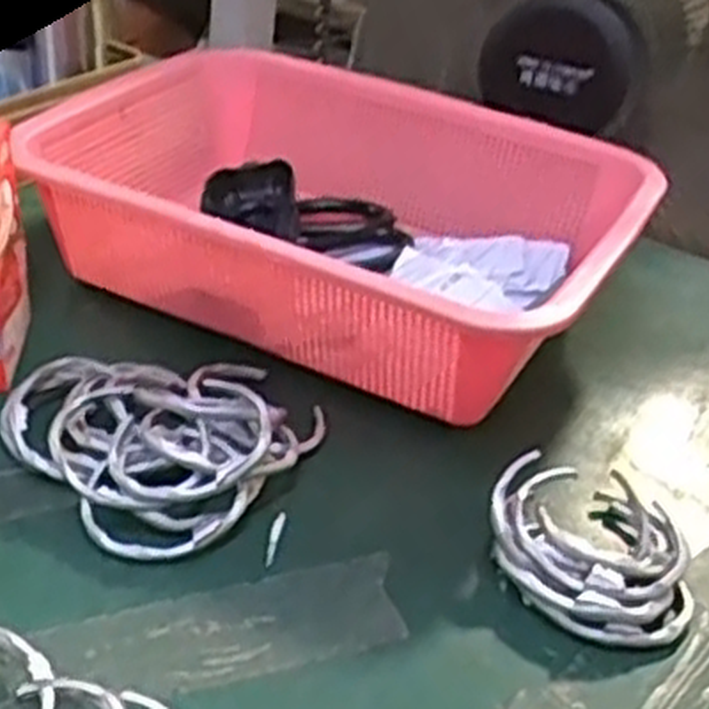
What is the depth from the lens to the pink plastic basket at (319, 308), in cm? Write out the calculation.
Opposite edges: (23, 122), (575, 321)
Actual size across the line of sight: about 31.8 cm
Apparent size = sqrt((575 - 23)^2 + (321 - 122)^2) = 587 px
Focal length: about 1080 px
Depth = focal length * actual size / apparent size = 1080 * 31.8 / 587 = 58.5 cm
